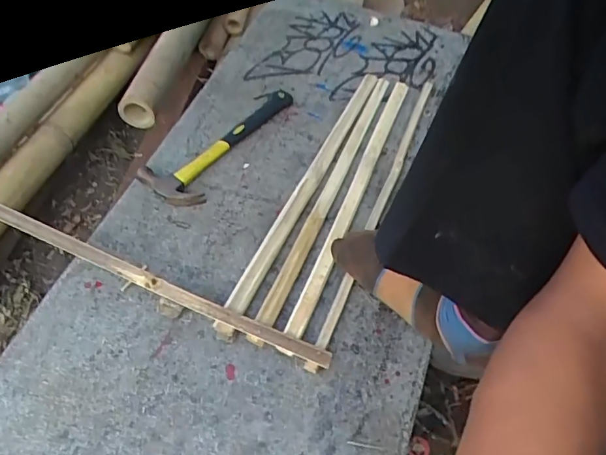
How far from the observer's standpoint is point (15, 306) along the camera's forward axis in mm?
802

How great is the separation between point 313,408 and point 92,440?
0.768 feet

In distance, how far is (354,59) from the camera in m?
0.859

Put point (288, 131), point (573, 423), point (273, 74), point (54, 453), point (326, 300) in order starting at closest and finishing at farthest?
point (573, 423) < point (54, 453) < point (326, 300) < point (288, 131) < point (273, 74)

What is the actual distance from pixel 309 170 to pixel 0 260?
59.8cm

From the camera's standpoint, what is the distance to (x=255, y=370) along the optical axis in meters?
0.541

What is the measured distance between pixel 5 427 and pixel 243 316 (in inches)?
10.63

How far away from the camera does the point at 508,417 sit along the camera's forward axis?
27.2cm

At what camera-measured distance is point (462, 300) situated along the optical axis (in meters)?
0.492

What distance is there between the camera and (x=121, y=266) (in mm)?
551

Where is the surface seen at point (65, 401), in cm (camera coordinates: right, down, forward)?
(-25.5, 18.7, 49.9)

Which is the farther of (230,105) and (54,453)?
(230,105)

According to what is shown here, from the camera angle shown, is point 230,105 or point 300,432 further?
point 230,105

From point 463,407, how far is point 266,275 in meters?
0.450

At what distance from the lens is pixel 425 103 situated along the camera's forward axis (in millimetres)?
787

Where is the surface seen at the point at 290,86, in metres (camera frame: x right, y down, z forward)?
(-0.021, -0.239, 0.813)

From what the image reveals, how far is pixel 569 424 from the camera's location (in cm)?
27.1

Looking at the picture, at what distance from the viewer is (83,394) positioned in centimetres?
50.6

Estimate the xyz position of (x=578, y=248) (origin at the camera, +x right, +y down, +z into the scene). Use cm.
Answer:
(16.5, 1.3, 29.8)

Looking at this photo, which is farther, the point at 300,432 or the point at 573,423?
the point at 300,432

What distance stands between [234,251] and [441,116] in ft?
1.075

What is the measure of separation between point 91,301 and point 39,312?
0.198ft

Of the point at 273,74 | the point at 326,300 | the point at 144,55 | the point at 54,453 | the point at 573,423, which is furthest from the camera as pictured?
the point at 144,55
